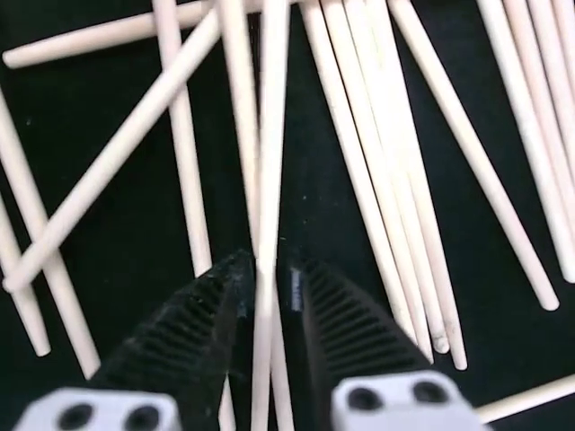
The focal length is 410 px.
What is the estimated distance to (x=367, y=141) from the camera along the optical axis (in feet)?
0.416

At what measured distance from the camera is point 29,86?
115 mm

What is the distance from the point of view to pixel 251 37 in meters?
0.117

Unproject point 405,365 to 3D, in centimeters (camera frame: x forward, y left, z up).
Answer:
(8.4, -2.5, -3.2)

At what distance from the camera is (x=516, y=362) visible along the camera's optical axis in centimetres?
15.6

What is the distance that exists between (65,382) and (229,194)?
0.086 metres

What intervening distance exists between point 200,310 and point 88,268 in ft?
0.166

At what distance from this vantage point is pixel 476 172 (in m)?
0.133

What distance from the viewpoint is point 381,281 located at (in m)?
0.141

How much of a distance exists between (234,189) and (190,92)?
0.031 meters

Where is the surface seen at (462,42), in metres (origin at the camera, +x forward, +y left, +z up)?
(0.124, -0.055, 0.051)

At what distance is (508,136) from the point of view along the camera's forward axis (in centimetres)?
13.3

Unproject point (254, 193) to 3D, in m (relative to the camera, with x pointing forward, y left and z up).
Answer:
(0.125, 0.009, 0.005)

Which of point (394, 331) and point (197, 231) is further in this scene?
point (197, 231)

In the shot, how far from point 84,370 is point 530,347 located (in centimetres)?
16.1

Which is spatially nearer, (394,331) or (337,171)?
(394,331)

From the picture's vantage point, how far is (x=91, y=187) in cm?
11.9

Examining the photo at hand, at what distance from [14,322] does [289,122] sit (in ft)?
0.359

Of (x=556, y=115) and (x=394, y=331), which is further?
(x=556, y=115)

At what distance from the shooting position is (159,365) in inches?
3.39

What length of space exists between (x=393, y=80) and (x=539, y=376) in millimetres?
129
